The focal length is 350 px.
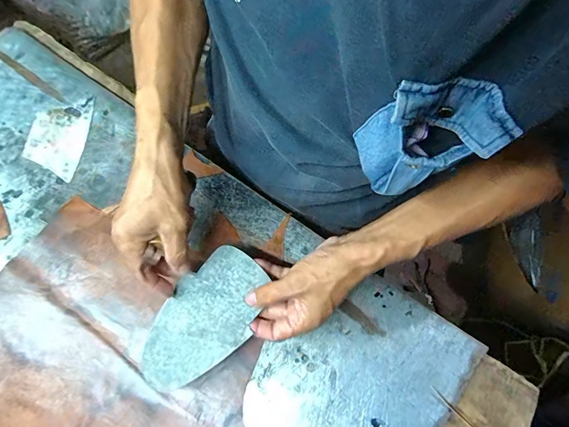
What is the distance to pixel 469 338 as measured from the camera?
38.3 centimetres

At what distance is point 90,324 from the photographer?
1.300 feet

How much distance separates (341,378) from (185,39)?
38.6 centimetres

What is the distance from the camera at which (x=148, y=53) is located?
0.332 meters

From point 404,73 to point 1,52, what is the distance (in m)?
0.587

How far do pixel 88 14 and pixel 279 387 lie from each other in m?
1.718

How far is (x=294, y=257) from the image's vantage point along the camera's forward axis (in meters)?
0.426

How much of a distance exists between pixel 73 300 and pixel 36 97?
294 mm

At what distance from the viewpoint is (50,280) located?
41.3 centimetres

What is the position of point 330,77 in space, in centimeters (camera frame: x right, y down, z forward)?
(3.4, -9.7, 24.8)

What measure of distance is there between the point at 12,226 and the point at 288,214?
13.10 inches

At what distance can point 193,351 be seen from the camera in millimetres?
353

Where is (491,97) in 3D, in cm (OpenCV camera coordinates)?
(12.3, -6.9, 19.9)

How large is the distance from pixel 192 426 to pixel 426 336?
0.267 metres

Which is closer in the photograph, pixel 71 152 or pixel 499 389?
pixel 499 389

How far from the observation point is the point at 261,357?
15.16 inches

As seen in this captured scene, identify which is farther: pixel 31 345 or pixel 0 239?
pixel 0 239

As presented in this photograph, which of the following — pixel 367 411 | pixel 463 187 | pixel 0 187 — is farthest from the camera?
pixel 0 187

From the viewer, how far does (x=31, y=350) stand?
38.5cm

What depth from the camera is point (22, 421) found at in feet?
1.190

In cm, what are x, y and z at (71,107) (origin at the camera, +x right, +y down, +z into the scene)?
(-28.9, -14.5, 49.4)

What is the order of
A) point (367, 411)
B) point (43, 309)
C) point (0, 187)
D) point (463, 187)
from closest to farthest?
point (463, 187)
point (367, 411)
point (43, 309)
point (0, 187)

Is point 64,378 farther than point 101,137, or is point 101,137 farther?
point 101,137
